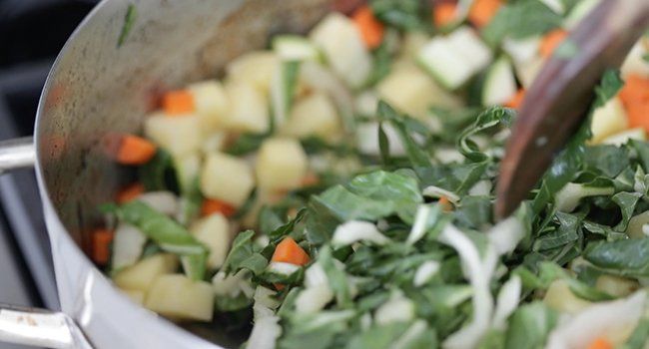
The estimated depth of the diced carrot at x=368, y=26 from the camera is 40.1 centimetres.
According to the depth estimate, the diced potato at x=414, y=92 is 38.8 centimetres from the camera.
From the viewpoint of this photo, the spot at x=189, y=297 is 33.4 centimetres away.
